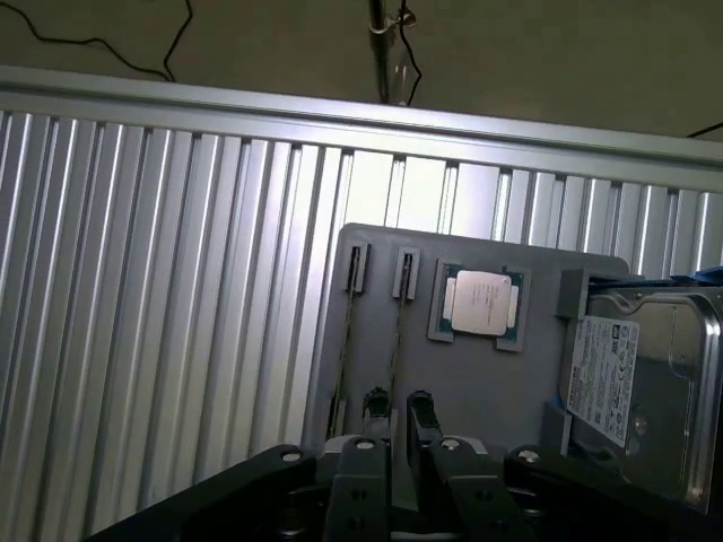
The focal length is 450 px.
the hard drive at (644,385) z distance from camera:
20cm
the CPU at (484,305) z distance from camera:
30cm
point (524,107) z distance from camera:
114cm
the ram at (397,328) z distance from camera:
32cm
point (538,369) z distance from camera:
31cm
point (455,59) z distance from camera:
116cm
